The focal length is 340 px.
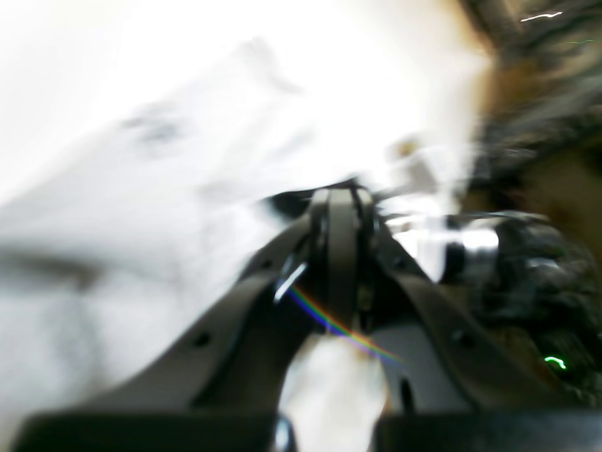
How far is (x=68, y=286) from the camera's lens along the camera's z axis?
194 millimetres

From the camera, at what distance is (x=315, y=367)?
0.279 meters

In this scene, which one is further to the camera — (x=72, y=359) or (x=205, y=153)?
(x=205, y=153)

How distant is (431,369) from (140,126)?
0.815 ft

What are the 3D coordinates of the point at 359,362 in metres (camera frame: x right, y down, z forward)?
(0.054, 0.125, 0.308)

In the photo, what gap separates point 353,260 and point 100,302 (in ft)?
0.536

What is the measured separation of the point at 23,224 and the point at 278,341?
175 millimetres

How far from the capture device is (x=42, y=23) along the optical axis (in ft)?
0.758

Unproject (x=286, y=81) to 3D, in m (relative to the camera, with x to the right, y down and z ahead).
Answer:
(-0.014, -0.154, 0.369)

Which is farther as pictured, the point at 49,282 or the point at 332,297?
the point at 49,282

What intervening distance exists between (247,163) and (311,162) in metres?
0.080

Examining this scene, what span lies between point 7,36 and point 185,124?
10.6 centimetres

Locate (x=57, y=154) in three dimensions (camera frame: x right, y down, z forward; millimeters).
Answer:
(-138, -41, 211)

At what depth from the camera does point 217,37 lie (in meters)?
0.326

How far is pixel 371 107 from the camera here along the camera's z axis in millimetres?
473

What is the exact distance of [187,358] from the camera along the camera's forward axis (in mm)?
63

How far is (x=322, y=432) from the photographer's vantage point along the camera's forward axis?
0.873 ft

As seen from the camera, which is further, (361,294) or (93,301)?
(93,301)

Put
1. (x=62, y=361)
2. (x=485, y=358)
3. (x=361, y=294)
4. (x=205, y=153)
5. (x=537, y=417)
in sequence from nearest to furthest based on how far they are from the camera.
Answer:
(x=537, y=417) < (x=485, y=358) < (x=361, y=294) < (x=62, y=361) < (x=205, y=153)

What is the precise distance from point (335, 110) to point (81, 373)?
1.141ft

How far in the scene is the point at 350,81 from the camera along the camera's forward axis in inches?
18.01

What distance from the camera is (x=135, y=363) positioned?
0.197 meters

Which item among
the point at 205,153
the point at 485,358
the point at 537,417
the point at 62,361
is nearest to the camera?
the point at 537,417
